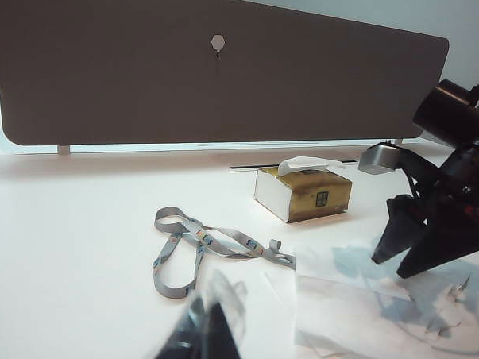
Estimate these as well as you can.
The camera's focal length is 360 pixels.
Prompt: how far ahead of the gripper tips is the tissue at column 337, row 268 along its axis
Response: 281 mm

Prompt: Where is the tissue at column 337, row 268 left-right relative to the gripper fingers, and how far?
Response: 131 mm right

